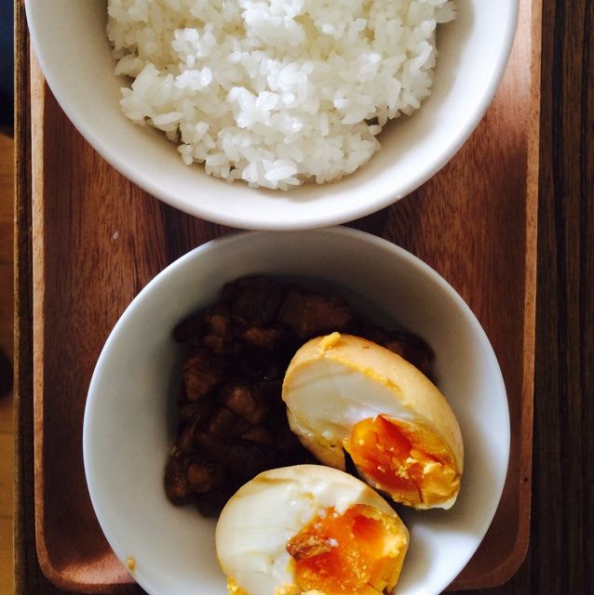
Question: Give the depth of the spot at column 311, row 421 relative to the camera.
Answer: 280 mm

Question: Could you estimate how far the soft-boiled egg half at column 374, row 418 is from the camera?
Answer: 273 mm

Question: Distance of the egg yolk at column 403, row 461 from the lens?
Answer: 274 mm

